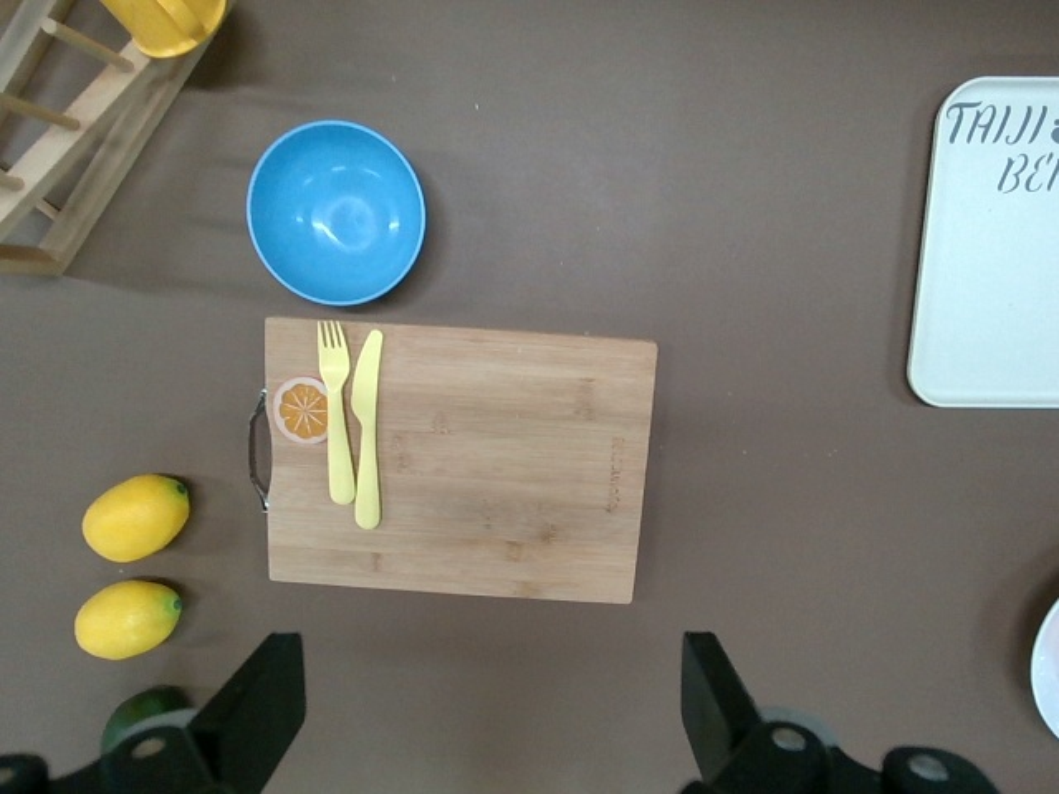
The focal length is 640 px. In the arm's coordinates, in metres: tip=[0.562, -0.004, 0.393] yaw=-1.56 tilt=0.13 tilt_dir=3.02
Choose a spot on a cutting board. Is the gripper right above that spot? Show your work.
Cutting board: pixel (517, 434)
Going straight down, the gripper lands at: (529, 380)
Gap right in the picture ≈ -0.012 m
Gap up in the picture ≈ -0.046 m
Picture right, in the arm's axes = (cos(yaw), sin(yaw)) = (cos(-1.56), sin(-1.56)) = (0.011, -1.000)
Picture up, in the arm's axes = (-sin(yaw), cos(yaw)) = (1.000, 0.011)
Move = gap right * picture right + gap up * picture up = -0.012 * (0.011, -1.000) + (-0.046) * (1.000, 0.011) = (-0.046, 0.011) m
New position = tip + move = (0.562, -0.004) + (-0.046, 0.011) = (0.516, 0.007) m
Distance to move = sqrt((-0.046)^2 + 0.011^2) = 0.047 m
Lined up (within 0.02 m)? 0.047 >= 0.02, so no
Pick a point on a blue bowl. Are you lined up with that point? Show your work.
Blue bowl: pixel (336, 210)
Going straight down, the gripper lands at: (529, 380)
Gap right in the picture ≈ -0.152 m
Gap up in the picture ≈ 0.141 m
Picture right, in the arm's axes = (cos(yaw), sin(yaw)) = (cos(-1.56), sin(-1.56)) = (0.011, -1.000)
Picture up, in the arm's axes = (-sin(yaw), cos(yaw)) = (1.000, 0.011)
Move = gap right * picture right + gap up * picture up = -0.152 * (0.011, -1.000) + 0.141 * (1.000, 0.011) = (0.139, 0.154) m
New position = tip + move = (0.562, -0.004) + (0.139, 0.154) = (0.701, 0.150) m
Distance to move = sqrt(0.139^2 + 0.154^2) = 0.207 m
Lined up (within 0.02 m)? 0.207 >= 0.02, so no
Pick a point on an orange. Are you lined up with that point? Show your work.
Orange: pixel (300, 406)
Going straight down, the gripper lands at: (529, 380)
Gap right in the picture ≈ -0.194 m
Gap up in the picture ≈ -0.018 m
Picture right, in the arm's axes = (cos(yaw), sin(yaw)) = (cos(-1.56), sin(-1.56)) = (0.011, -1.000)
Picture up, in the arm's axes = (-sin(yaw), cos(yaw)) = (1.000, 0.011)
Move = gap right * picture right + gap up * picture up = -0.194 * (0.011, -1.000) + (-0.018) * (1.000, 0.011) = (-0.020, 0.194) m
New position = tip + move = (0.562, -0.004) + (-0.020, 0.194) = (0.542, 0.190) m
Distance to move = sqrt((-0.020)^2 + 0.194^2) = 0.195 m
Lined up (within 0.02 m)? 0.195 >= 0.02, so no
